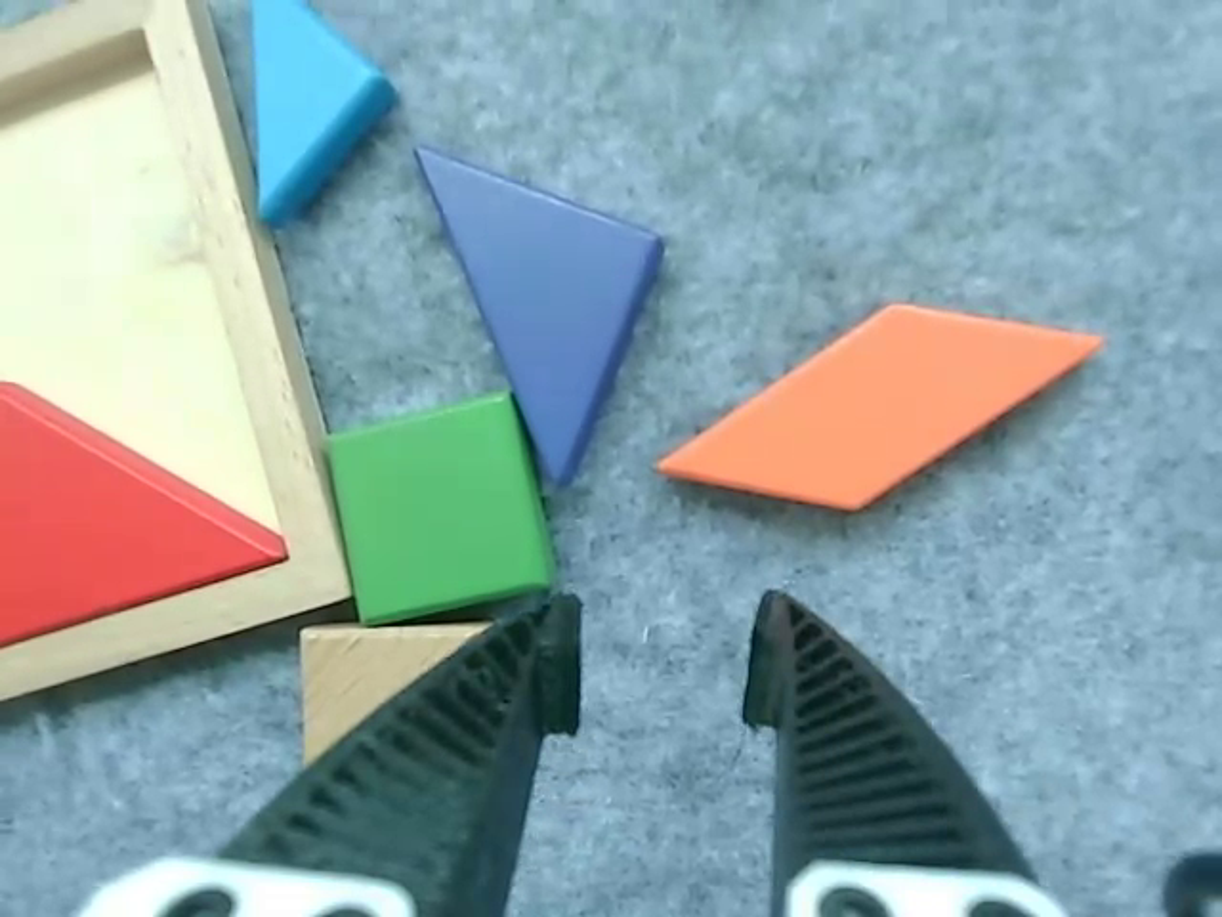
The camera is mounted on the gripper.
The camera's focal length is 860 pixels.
If the image were flipped so that left becomes right, which side of the green square would the orange parallelogram be on, right or left?
left
To keep the blue triangle at (308, 98) from colliding with the purple triangle at (545, 287), which sideways direction in the image should it not be moved, right or left?
right
If y counts upward from the bottom of the image, does max(y of the green square, y of the purple triangle at (545, 287)) equal the y of the green square?
no
Using screen coordinates where y increases downward, is the dy needed to move a cursor from the blue triangle at (308, 98) to the orange parallelogram negative or positive?
positive
If the orange parallelogram got shoved away from the purple triangle at (545, 287), would it move to the right from the camera's view?
yes
On which side should I place a label so it stays clear of the blue triangle at (308, 98), left or right?
right
